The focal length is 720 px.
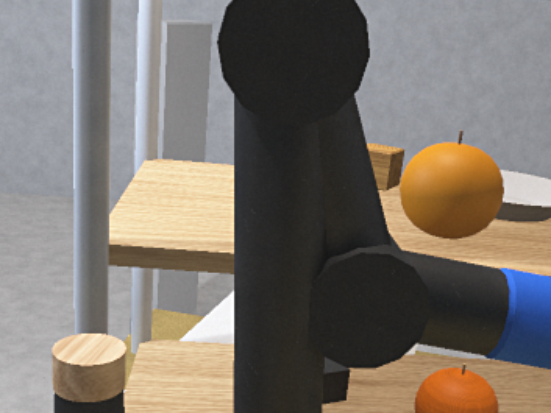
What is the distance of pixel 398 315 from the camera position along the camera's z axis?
0.33 meters

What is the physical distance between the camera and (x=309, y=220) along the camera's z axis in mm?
312

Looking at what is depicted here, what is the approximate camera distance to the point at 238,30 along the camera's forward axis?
279mm

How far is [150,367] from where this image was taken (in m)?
0.73

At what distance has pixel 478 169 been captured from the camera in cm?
52.4
